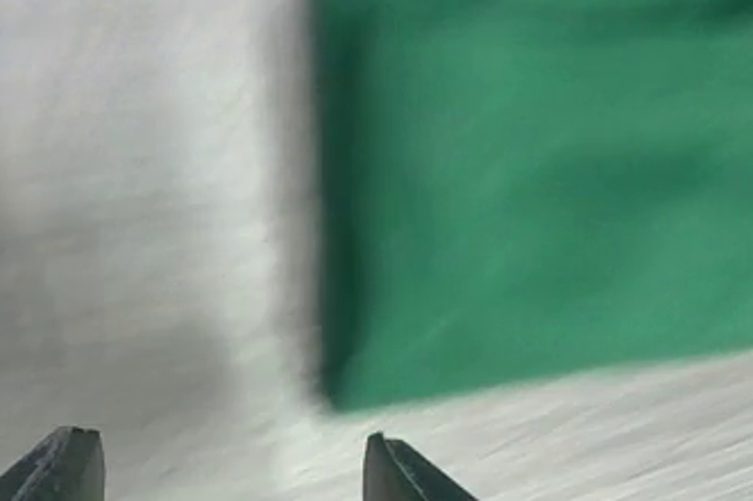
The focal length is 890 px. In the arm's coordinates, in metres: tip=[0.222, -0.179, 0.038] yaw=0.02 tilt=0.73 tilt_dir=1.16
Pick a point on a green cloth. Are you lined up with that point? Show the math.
Green cloth: pixel (645, 48)
Going straight down, the gripper lands at: (184, 412)
Gap right in the image ~ 0.088 m
Gap up in the image ~ 0.069 m
Image right, in the arm's axes = (cos(yaw), sin(yaw)) = (cos(0.02), sin(0.02)) = (1.000, 0.020)
Image up, in the arm's axes = (-sin(yaw), cos(yaw)) = (-0.020, 1.000)
Move = gap right * image right + gap up * image up = 0.088 * (1.000, 0.020) + 0.069 * (-0.020, 1.000) = (0.087, 0.071) m
New position = tip + move = (0.222, -0.179) + (0.087, 0.071) = (0.309, -0.108) m
Length of the move = sqrt(0.087**2 + 0.071**2) = 0.112 m
Lined up (within 0.02 m)? 0.112 >= 0.02, so no
